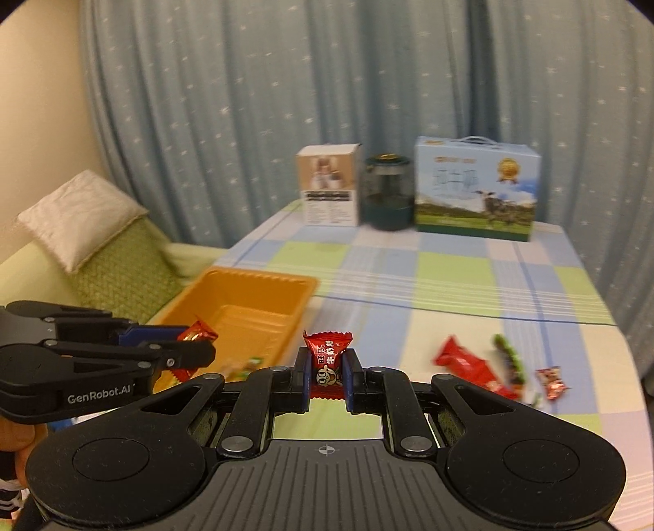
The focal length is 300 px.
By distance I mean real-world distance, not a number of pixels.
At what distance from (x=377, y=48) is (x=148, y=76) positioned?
87.6 cm

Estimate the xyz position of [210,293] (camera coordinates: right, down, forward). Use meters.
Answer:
(-0.200, 0.018, 0.508)

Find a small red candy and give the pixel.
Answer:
(552,382)

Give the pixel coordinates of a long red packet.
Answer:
[470,366]

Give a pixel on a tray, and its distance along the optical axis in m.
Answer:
(255, 330), 0.472 m

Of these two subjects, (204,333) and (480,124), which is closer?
(204,333)

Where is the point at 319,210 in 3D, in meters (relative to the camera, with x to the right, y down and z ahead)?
(-0.016, -0.174, 0.728)

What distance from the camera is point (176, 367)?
0.532 ft

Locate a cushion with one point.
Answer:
(82, 217)

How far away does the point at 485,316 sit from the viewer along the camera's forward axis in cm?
43.1

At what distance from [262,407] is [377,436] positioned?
0.926 ft

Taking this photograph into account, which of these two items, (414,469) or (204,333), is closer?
(414,469)

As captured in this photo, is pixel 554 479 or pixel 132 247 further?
pixel 132 247

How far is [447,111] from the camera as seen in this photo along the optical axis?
2.035ft

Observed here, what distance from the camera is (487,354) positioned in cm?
37.3

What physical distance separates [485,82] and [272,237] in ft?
2.232

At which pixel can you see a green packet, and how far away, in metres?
(509, 358), 0.330 metres

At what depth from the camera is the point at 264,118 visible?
2.825ft

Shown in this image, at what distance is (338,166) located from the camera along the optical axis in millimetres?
652

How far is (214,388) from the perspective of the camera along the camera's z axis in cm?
8.1

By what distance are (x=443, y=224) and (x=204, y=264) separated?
87.2 cm

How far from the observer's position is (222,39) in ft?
2.337
